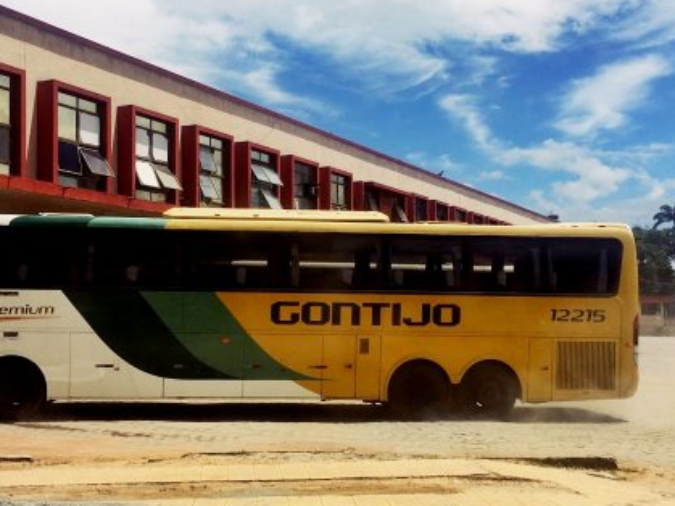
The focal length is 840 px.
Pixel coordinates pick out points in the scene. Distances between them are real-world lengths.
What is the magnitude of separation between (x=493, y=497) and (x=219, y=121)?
78.5 feet

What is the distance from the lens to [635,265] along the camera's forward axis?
576 inches

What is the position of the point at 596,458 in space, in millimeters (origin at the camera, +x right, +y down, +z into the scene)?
(2942, 2336, 9614)

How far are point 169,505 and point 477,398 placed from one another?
25.7ft

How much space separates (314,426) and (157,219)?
13.8ft

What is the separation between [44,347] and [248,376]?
129 inches

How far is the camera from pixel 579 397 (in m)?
14.0

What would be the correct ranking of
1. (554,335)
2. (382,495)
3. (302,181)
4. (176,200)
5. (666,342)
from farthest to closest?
(666,342), (302,181), (176,200), (554,335), (382,495)

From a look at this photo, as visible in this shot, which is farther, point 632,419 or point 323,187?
point 323,187

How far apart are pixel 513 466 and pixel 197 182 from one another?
20490 millimetres

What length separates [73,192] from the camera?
18.9 metres

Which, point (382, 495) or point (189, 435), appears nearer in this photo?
point (382, 495)

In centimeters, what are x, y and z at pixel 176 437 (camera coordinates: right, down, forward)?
(-224, 256, 1148)

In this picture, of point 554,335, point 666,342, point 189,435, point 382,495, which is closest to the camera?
point 382,495

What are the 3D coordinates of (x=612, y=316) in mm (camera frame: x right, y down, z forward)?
(4547, 1056, 14062)

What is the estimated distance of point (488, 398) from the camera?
14.0 m

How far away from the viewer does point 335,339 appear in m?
13.7

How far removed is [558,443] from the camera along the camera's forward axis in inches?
437

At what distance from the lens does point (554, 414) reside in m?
14.9

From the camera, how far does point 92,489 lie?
25.8 feet

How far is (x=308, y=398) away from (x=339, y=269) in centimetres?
218

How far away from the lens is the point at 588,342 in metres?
14.0

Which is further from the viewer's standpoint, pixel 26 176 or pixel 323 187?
pixel 323 187
